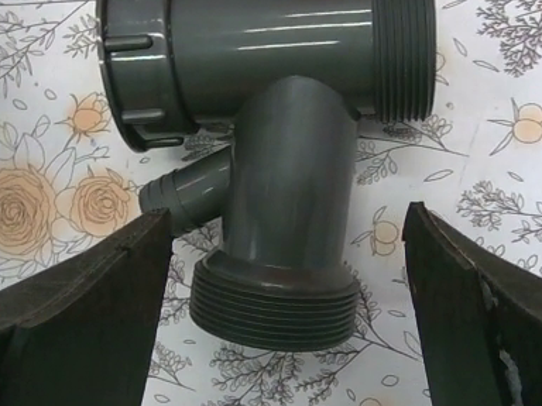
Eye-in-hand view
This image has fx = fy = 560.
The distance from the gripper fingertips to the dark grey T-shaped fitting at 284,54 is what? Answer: ~5 cm
